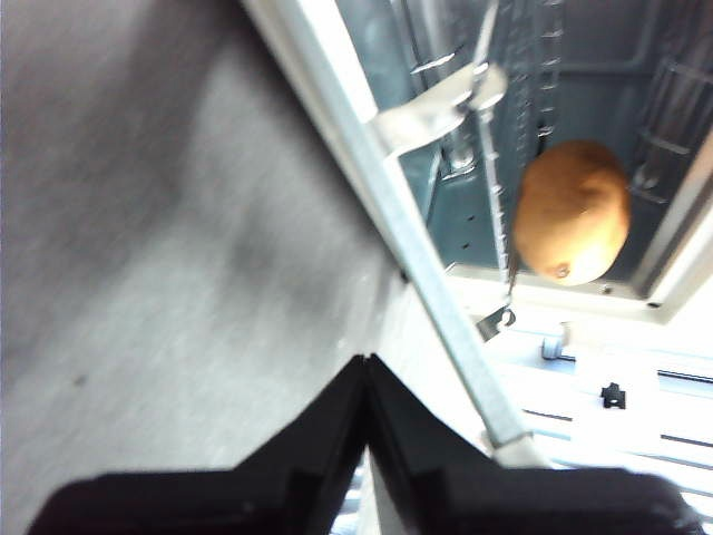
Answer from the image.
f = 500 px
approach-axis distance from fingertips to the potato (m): 0.15
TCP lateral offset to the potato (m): right by 0.10
